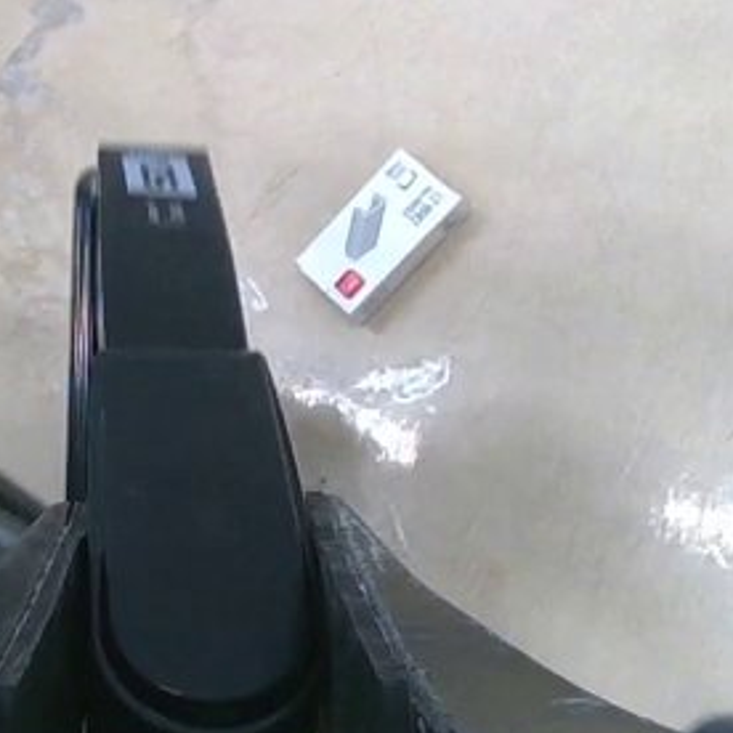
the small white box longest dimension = 5.3cm
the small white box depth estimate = 35.2cm
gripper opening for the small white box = 3.2cm
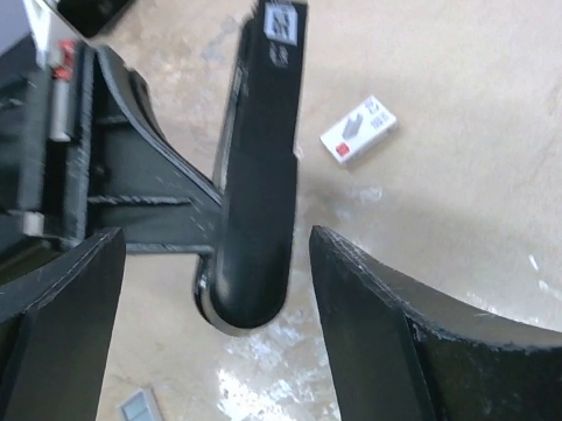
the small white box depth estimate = 35.5cm
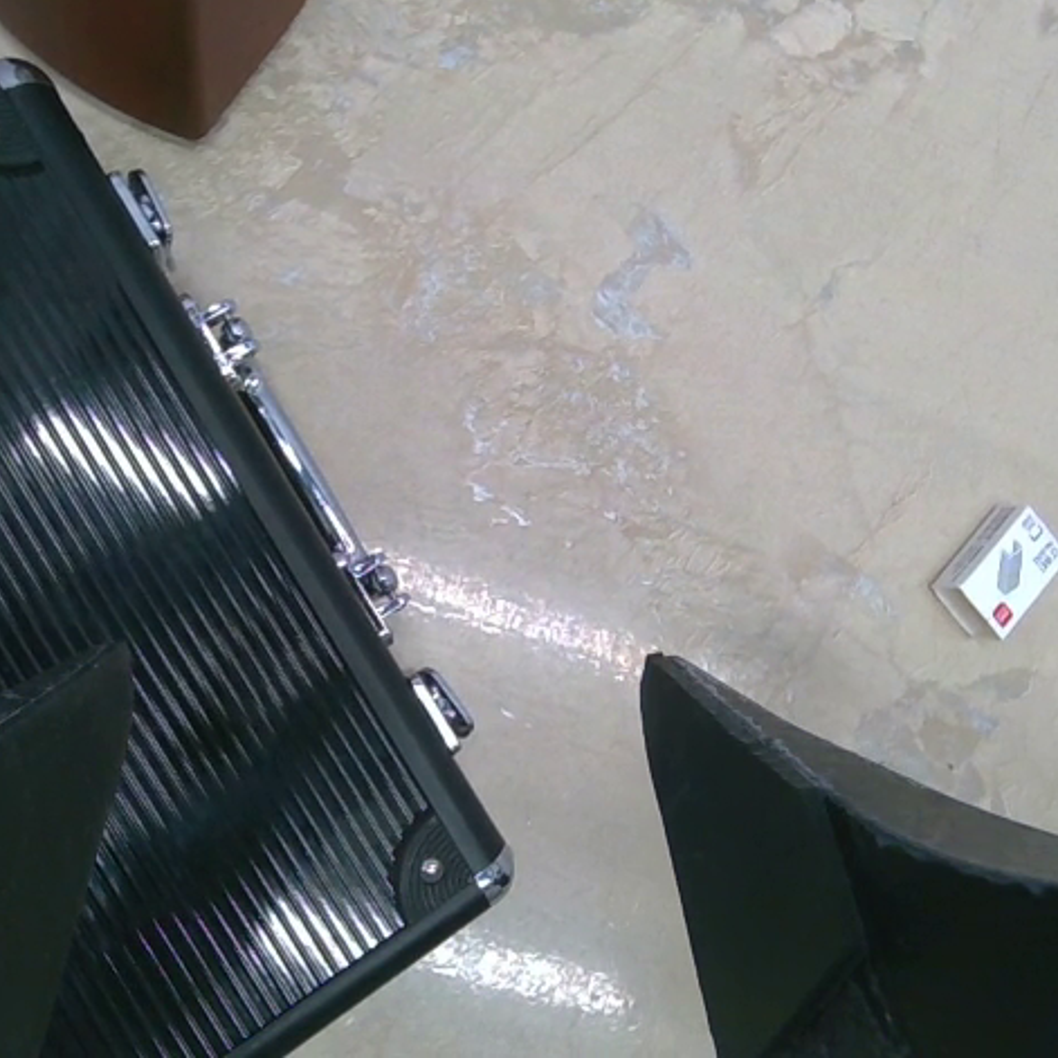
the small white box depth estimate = 36.4cm
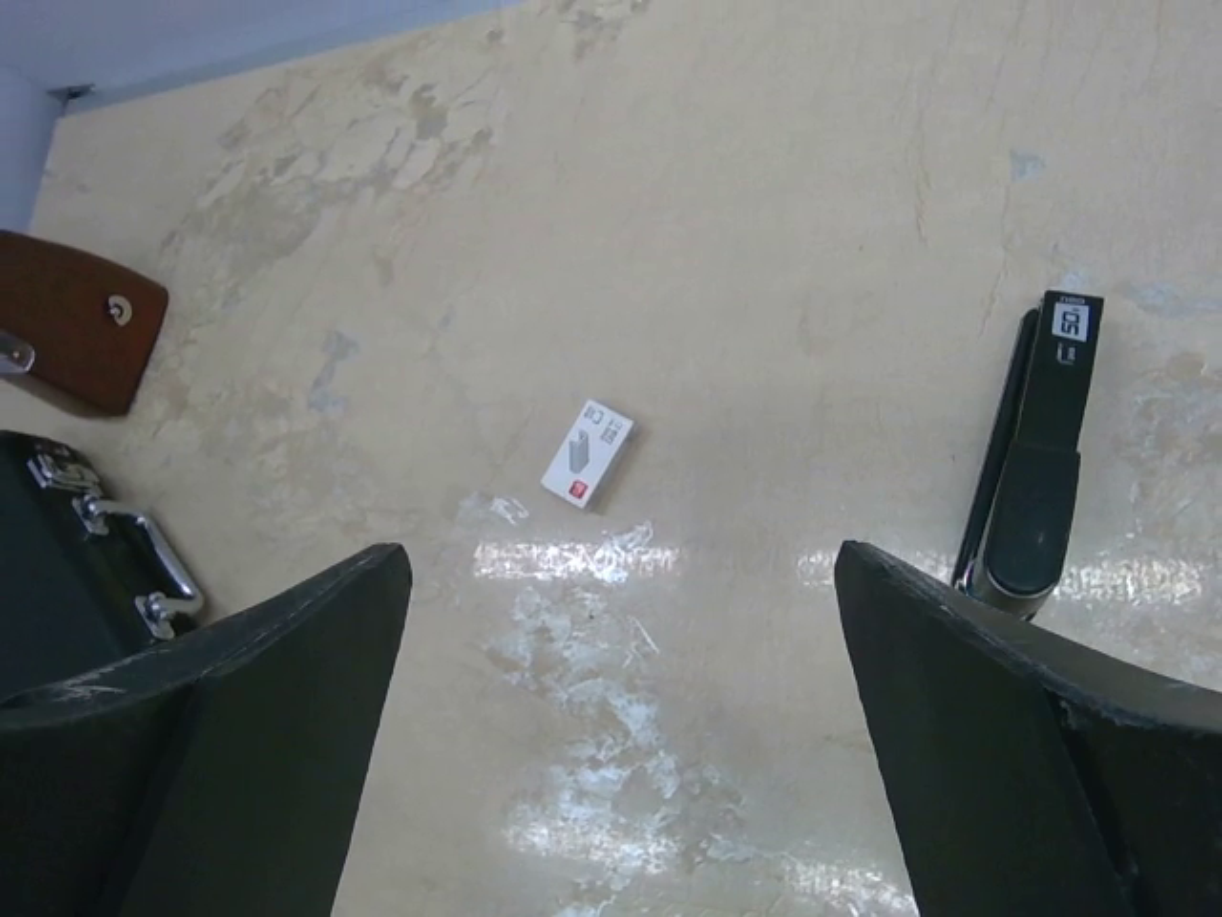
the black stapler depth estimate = 28.1cm
